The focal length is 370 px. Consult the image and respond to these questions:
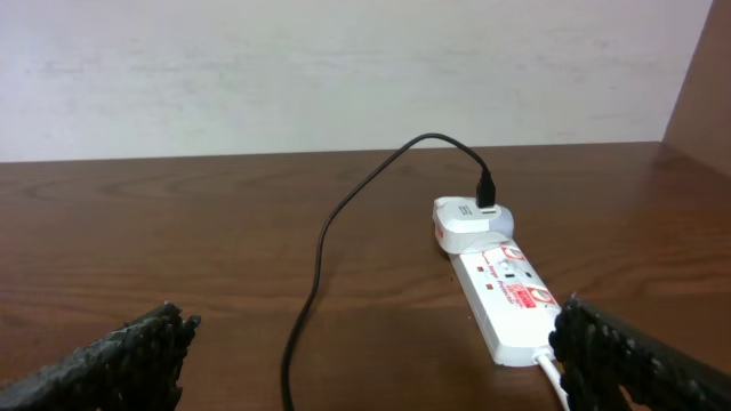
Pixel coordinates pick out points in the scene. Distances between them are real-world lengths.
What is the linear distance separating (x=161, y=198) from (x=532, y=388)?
0.485m

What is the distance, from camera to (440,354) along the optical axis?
0.926ft

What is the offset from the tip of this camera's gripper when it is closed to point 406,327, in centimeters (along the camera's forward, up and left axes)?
(21.1, -6.7, -3.7)

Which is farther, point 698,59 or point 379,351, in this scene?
point 698,59

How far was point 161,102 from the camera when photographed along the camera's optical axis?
56.0 cm

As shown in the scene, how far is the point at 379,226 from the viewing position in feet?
1.411

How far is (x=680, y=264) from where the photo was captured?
0.363 metres

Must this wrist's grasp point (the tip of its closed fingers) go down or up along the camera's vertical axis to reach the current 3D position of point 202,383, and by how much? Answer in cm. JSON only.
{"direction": "down", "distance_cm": 9.5}

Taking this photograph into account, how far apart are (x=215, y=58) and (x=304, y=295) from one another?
1.270ft

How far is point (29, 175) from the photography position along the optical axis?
0.578 metres

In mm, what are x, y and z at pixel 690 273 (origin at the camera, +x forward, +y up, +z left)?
(353, -67, -316)

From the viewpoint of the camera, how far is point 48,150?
58.8cm

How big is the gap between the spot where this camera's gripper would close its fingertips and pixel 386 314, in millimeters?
232

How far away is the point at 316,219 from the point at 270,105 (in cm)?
23.1

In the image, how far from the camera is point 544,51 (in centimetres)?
56.0

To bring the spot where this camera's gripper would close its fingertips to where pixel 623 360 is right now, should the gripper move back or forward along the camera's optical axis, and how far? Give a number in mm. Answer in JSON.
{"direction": "back", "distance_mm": 24}

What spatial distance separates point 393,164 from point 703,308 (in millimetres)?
385

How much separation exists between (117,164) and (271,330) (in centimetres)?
47.2

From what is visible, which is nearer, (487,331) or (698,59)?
(487,331)

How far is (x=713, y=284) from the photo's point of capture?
0.339m

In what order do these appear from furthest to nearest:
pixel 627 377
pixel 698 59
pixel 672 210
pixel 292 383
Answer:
pixel 698 59, pixel 672 210, pixel 292 383, pixel 627 377

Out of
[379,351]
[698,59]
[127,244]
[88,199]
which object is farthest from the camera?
[698,59]

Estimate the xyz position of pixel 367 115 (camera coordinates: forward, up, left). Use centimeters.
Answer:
(59.5, 14.1, -0.8)

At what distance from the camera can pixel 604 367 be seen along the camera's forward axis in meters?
0.073

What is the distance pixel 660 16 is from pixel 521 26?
0.208 meters

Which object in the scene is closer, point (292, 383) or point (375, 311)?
point (292, 383)

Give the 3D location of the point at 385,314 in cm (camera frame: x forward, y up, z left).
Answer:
(31.8, -9.5, -2.0)
